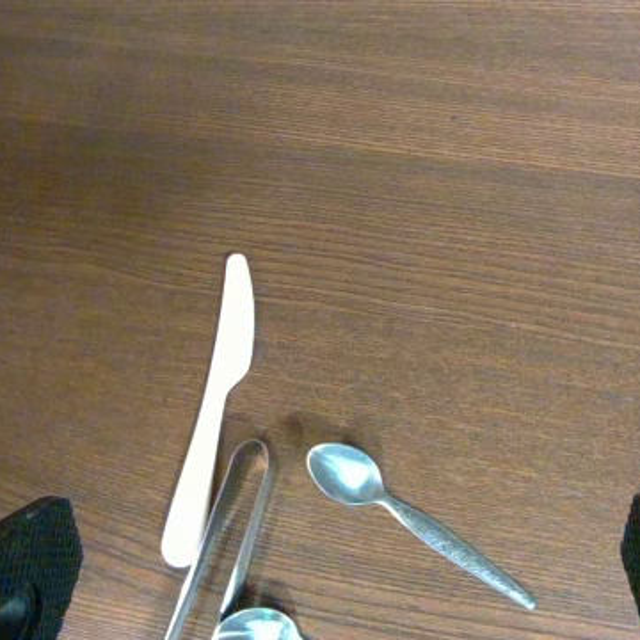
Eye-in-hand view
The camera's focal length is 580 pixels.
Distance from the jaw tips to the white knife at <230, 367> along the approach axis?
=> 219 mm.
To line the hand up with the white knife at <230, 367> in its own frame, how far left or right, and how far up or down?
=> Left 73 mm / down 99 mm.
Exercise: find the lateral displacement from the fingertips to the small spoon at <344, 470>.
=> Left 6 mm.
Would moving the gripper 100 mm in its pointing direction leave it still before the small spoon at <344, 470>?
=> Yes.
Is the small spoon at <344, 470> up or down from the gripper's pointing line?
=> Down.
